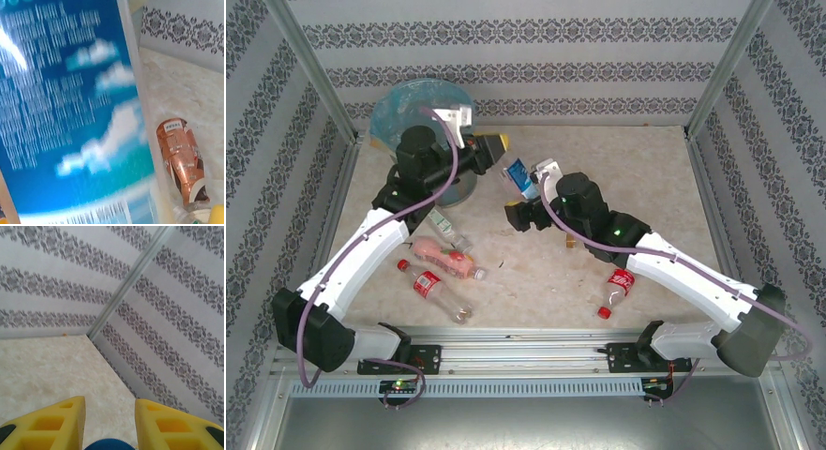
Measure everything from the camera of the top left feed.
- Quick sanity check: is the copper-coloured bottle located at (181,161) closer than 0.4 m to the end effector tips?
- yep
